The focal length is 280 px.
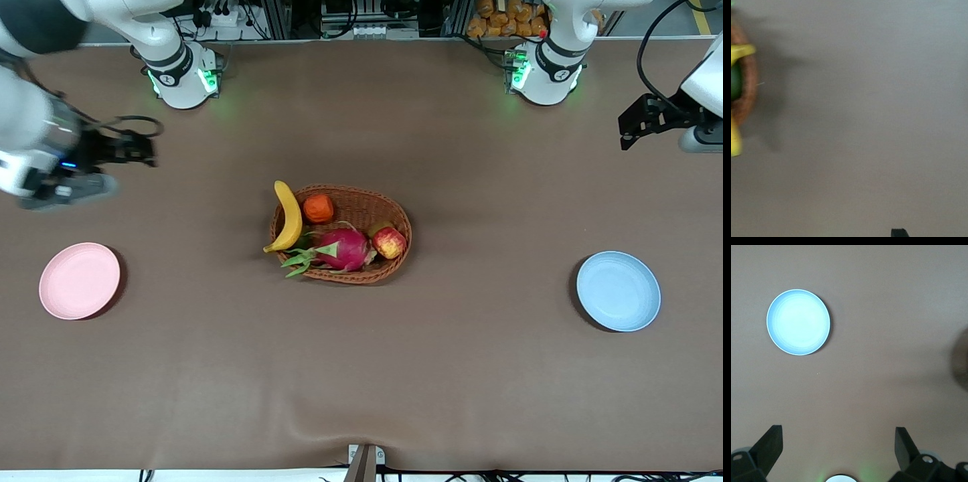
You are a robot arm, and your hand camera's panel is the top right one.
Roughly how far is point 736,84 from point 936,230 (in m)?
0.498

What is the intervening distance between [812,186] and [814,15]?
1.101 feet

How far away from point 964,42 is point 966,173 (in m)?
0.247

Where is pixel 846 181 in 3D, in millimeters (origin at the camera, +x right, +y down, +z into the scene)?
(-7, 132, 581)

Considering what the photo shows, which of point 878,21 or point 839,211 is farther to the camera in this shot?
point 839,211

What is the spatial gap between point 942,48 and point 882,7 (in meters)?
0.122

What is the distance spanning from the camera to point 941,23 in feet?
1.576

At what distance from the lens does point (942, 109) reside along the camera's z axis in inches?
20.64

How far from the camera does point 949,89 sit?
20.20 inches

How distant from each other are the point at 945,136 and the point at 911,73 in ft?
0.451

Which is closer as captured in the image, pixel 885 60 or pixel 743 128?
pixel 885 60

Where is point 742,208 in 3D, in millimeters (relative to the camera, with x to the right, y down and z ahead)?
(-245, 207, 617)

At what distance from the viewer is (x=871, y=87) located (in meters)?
0.518

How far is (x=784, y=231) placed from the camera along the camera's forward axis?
63.0 cm

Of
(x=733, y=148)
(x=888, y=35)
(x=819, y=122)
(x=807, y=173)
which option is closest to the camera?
(x=733, y=148)

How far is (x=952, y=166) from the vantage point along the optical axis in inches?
21.96

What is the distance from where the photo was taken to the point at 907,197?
58.4cm

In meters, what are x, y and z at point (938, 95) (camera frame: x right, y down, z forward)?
(0.157, -0.041, 0.517)

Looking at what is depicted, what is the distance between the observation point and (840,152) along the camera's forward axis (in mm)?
560

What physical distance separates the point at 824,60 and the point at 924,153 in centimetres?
25.9

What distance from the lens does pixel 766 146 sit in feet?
1.856

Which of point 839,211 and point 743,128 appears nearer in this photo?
point 743,128

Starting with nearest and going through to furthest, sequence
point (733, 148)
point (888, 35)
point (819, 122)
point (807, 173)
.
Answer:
point (733, 148) → point (888, 35) → point (819, 122) → point (807, 173)
